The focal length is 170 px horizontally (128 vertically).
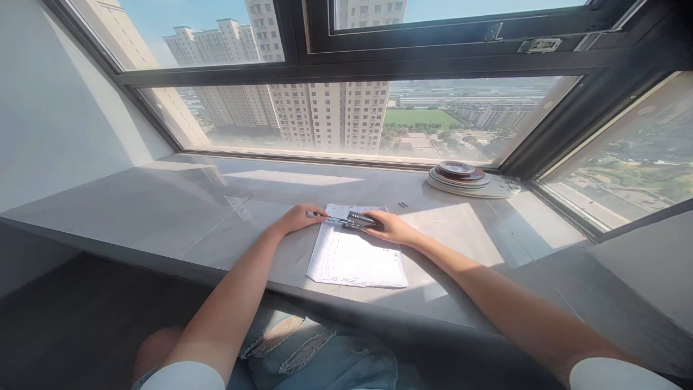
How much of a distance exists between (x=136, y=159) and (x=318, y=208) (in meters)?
1.179

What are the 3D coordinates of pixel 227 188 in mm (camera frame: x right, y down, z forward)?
(-480, -35, 639)

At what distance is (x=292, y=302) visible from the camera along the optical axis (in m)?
0.485

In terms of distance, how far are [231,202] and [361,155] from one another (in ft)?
2.337

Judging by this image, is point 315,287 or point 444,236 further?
point 444,236

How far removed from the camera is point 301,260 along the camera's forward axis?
389mm

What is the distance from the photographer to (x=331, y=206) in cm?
55.2

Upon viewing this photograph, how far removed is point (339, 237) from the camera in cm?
44.5

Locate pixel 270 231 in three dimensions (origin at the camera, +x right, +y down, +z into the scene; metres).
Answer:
(-0.178, 0.112, 0.378)

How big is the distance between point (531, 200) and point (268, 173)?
1.011 metres

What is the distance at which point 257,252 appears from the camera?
13.73 inches

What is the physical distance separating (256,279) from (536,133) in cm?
103.2

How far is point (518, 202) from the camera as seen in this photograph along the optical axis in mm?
614

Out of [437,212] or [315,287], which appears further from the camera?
[437,212]

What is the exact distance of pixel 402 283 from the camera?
1.152 feet

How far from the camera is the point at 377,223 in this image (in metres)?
0.424

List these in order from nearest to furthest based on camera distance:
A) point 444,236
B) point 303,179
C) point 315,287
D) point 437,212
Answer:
point 315,287 → point 444,236 → point 437,212 → point 303,179

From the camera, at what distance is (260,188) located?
64.3 centimetres

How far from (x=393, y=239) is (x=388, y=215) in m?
0.073

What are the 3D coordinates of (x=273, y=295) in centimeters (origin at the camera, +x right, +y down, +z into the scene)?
(-22.0, 40.0, 49.0)

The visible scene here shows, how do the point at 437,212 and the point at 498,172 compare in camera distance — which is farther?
the point at 498,172

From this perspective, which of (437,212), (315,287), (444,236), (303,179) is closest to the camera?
(315,287)

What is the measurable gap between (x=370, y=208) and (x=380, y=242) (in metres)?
0.153
